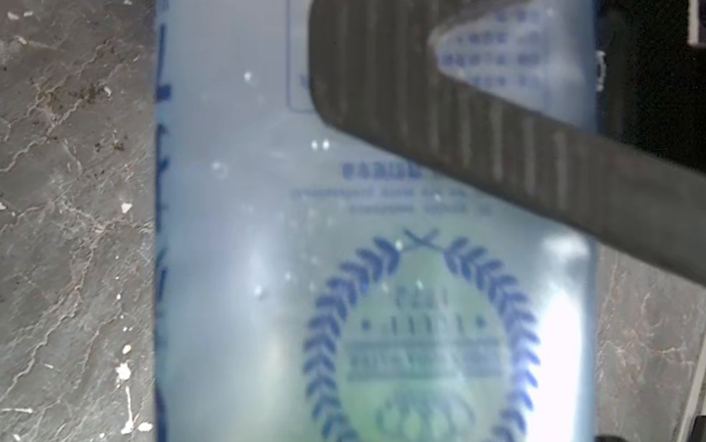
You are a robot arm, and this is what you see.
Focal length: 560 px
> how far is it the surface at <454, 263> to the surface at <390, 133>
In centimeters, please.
Just about 1.8 centimeters.
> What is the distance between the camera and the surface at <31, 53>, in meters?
The depth is 0.230 meters.
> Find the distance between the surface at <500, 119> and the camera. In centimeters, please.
It's about 6.1 centimeters away.
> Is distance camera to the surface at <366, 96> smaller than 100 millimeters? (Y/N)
Y
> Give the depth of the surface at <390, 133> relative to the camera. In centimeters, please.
Around 6.5 centimeters.
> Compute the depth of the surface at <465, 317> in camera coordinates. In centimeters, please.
Around 7.0 centimeters.
